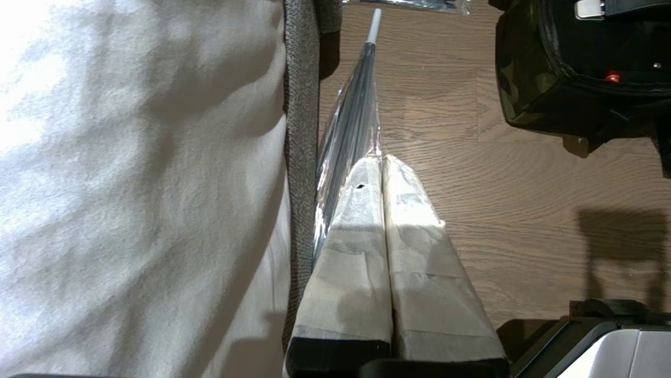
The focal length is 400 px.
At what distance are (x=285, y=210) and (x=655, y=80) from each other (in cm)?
52.3

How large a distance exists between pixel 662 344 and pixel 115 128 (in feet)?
1.56

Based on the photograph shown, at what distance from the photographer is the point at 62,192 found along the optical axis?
0.364ft

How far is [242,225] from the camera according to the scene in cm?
20.9

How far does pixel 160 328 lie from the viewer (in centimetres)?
14.3

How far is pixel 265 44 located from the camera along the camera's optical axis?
26.2 cm

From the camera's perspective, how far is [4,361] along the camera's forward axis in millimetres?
96

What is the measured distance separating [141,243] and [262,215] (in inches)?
4.13

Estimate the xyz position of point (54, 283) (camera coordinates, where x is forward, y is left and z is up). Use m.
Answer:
(0.107, 0.075, -0.025)

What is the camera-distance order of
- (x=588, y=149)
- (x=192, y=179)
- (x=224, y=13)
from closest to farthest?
(x=192, y=179) → (x=224, y=13) → (x=588, y=149)

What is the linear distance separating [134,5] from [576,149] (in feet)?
2.30

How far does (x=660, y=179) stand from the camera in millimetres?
638

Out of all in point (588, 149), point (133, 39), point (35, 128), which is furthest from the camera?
point (588, 149)

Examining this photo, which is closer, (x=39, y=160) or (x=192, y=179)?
(x=39, y=160)

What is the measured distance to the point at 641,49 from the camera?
51.6 cm

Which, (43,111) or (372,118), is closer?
(43,111)

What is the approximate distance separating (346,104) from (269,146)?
432 mm

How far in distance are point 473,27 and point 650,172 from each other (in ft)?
1.24

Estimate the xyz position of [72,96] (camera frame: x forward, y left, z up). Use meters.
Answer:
(0.114, 0.075, 0.026)

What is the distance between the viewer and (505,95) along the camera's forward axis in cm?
66.4

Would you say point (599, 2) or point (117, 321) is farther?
point (599, 2)

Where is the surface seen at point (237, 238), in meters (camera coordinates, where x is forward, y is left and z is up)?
(0.201, 0.049, -0.025)

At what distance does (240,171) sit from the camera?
8.51 inches
